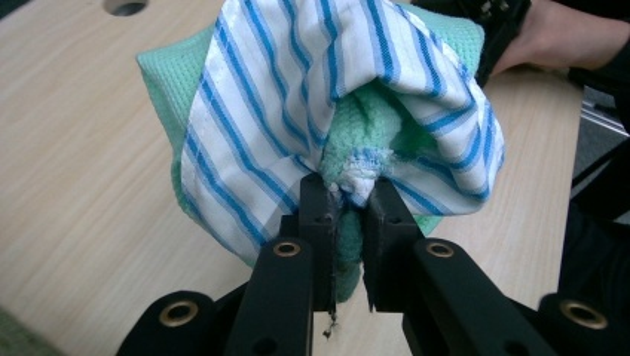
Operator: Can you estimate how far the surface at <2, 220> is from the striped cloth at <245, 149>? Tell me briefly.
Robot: Just about 27.3 cm.
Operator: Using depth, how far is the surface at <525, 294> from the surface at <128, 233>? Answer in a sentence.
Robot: It comes to 32.4 cm.
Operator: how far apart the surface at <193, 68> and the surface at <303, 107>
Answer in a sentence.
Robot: I get 3.7 cm.
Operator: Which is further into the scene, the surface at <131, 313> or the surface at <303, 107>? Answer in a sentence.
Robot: The surface at <131, 313> is the farther one.
